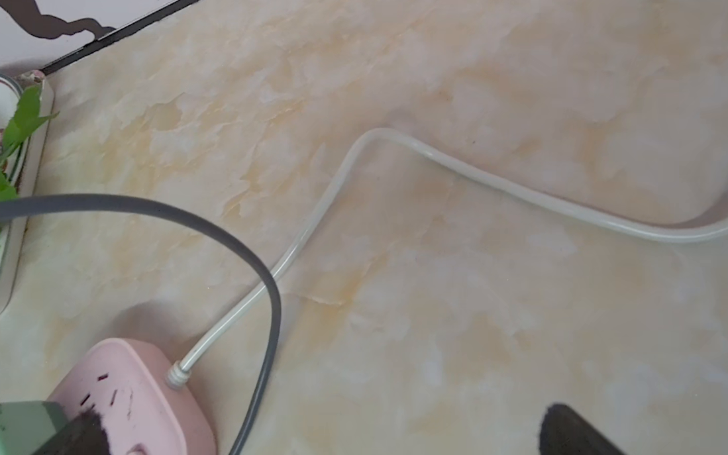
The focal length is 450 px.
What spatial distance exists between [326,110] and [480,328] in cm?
15.5

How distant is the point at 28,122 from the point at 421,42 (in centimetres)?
28.5

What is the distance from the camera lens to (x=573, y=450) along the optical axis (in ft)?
0.30

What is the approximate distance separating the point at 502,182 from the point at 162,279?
215 mm

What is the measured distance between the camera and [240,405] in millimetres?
245

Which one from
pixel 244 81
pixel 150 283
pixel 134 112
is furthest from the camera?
pixel 134 112

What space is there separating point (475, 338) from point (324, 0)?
0.24m

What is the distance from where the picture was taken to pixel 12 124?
0.32 m

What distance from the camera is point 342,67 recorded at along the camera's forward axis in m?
0.29

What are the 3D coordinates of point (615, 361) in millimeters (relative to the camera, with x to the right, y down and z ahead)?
(107, 52, 208)

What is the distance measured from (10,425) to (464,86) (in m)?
0.29

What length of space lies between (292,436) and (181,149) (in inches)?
7.73

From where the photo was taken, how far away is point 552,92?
250mm

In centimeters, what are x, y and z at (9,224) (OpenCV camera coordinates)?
(-26.8, -0.2, 31.3)

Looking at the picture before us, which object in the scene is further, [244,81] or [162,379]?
[244,81]

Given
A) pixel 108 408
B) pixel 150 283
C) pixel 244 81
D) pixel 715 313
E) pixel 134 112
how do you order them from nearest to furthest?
pixel 715 313
pixel 108 408
pixel 150 283
pixel 244 81
pixel 134 112

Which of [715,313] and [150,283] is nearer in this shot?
[715,313]

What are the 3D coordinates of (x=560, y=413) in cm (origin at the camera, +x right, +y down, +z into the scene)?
(3.9, 3.4, 9.8)

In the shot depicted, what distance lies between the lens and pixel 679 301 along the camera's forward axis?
208mm

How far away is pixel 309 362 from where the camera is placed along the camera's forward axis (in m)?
0.24

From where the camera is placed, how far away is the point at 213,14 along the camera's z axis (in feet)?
1.14

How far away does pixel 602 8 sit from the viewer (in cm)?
25.7

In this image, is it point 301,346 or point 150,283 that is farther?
point 150,283
